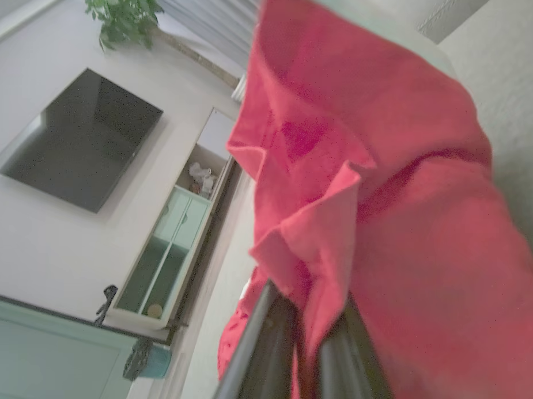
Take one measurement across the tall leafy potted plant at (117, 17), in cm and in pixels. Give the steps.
Physical size ~ 60.5 cm
Edges: (92, 17), (156, 17)
Size in pixels = 156 - 92 = 64 px
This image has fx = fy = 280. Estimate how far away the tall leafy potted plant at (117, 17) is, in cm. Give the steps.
Distance = focal length * physical size / size in pixels = 280 * 60.5 / 64 = 264.7 cm
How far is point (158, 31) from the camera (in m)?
2.935
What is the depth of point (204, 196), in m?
2.563
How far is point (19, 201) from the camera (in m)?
1.856
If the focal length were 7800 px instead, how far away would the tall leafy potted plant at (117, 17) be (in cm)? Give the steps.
Distance = focal length * physical size / size in pixels = 7800 * 60.5 / 64 = 7373.4 cm
